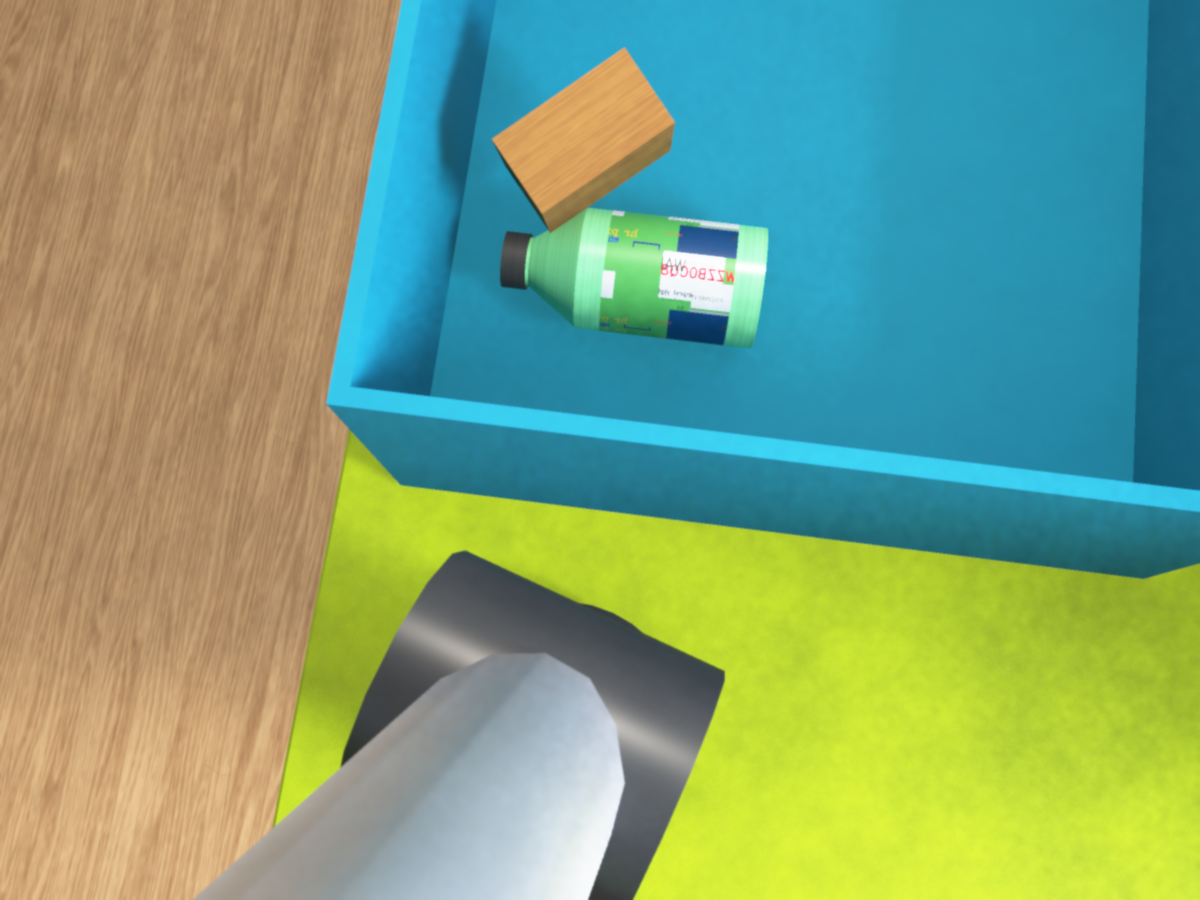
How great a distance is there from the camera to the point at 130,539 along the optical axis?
131.6 centimetres

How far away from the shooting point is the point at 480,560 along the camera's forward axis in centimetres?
44.0

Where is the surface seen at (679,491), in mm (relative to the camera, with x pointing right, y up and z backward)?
(38, -20, -569)

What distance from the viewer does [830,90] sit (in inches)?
27.51

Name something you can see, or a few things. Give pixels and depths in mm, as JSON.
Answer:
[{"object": "bottle", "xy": [645, 275], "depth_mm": 610}]

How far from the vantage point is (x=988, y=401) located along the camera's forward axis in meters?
0.656

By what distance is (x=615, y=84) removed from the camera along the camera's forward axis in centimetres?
56.6

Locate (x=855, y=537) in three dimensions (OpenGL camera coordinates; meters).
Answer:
(0.134, -0.046, -0.627)

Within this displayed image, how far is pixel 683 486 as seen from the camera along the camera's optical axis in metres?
0.556

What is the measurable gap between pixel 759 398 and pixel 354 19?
3.322ft

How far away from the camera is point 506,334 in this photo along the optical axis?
66.9cm

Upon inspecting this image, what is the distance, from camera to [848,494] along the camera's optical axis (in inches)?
20.71

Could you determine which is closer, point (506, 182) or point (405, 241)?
point (405, 241)

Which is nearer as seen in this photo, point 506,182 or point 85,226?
point 506,182

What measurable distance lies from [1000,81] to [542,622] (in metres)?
0.471

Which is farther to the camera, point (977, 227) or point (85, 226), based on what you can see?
point (85, 226)

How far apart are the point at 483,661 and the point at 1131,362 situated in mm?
443

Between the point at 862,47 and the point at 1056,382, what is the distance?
0.742ft
